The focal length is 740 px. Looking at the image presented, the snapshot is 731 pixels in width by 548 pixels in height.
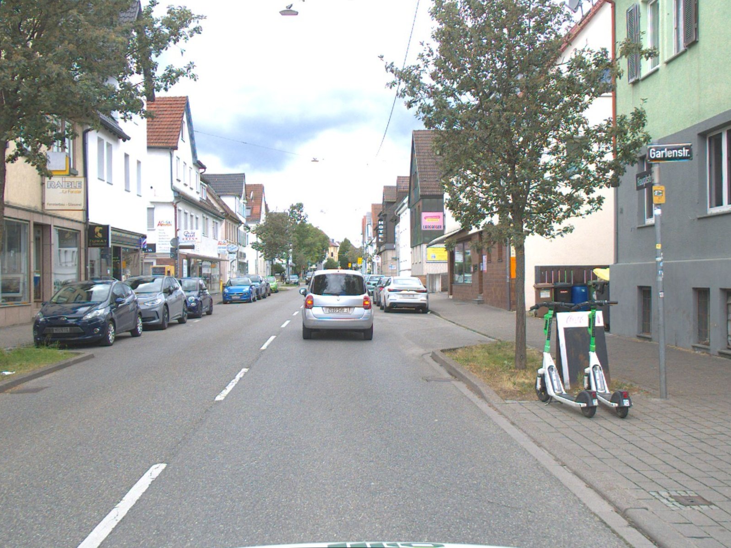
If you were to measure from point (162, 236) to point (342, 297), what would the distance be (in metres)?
28.5

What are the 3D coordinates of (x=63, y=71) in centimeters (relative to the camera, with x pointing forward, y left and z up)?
(1026, 424, 272)

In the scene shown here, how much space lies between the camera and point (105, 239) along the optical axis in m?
27.3

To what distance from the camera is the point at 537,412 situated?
828cm

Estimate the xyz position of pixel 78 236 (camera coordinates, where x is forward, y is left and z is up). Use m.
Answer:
(26.61, 10.45, 1.31)

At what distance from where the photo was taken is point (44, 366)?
1231 cm

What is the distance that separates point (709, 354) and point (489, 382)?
497 cm

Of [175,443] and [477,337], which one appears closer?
[175,443]

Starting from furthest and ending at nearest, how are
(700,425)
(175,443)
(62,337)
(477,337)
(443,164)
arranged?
(477,337) → (62,337) → (443,164) → (700,425) → (175,443)

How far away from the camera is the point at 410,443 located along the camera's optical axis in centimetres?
692

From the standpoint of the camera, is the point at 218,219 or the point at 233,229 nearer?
the point at 218,219

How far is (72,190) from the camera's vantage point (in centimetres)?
2314

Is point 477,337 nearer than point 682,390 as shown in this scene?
No

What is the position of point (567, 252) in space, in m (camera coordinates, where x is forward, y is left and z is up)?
(27.62, -7.50, 0.76)

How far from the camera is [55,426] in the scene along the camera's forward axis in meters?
7.82

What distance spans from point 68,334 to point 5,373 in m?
4.28

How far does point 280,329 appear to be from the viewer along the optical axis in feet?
68.1

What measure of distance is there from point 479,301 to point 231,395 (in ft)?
79.8

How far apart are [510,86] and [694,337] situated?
585 centimetres

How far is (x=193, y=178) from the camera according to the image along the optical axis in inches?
1909

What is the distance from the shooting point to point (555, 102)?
1116cm

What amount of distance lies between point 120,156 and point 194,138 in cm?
1671

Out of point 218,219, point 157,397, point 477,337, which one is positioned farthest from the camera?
point 218,219
